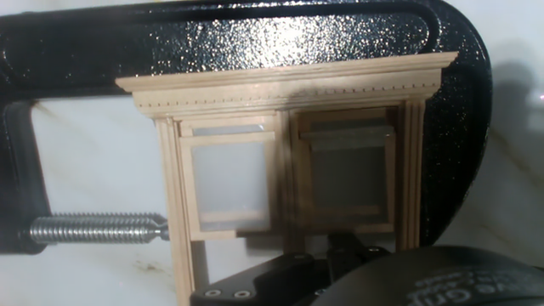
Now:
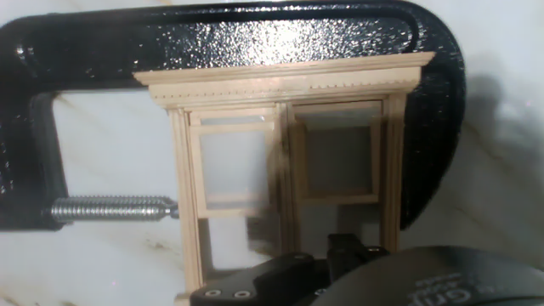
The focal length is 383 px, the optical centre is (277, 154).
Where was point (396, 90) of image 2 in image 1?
[414, 96]
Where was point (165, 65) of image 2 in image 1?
[152, 68]
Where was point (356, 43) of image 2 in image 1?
[367, 42]
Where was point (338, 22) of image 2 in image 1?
[346, 18]
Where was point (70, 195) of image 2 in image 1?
[52, 213]
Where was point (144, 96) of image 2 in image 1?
[130, 104]
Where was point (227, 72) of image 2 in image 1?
[220, 77]
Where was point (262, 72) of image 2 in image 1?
[260, 77]
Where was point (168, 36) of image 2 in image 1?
[156, 37]
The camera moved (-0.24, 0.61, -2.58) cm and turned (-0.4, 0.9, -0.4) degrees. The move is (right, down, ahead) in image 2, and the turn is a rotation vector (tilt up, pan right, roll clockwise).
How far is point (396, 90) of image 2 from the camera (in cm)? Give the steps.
In image 1: (414, 96)
Lens distortion: small
With the camera's turn undone = (414, 96) rotated by (0.4, -0.9, 0.4) degrees = (408, 95)
Parallax in x = 408 - 396 = 12 px
Pixels from centre = 408 - 277 = 131 px
Depth = (focal length * move right - pixels from centre * move ahead) / parallax = (383 * (-0.24) - 131 * (-2.58)) / 12 = (-91.92 - (-337.98)) / 12 = 246.06 / 12 = 20.5 cm
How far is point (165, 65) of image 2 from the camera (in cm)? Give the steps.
In image 1: (152, 68)
Lens distortion: small
With the camera's turn undone = (152, 68) rotated by (0.4, -0.9, 0.4) degrees = (146, 64)
Parallax in x = 146 - 165 = -19 px
Pixels from centre = 146 - 277 = -131 px
Depth = (focal length * move right - pixels from centre * move ahead) / parallax = (383 * (-0.24) - (-131) * (-2.58)) / (-19) = (-91.92 - 337.98) / (-19) = -429.9 / (-19) = 22.6 cm
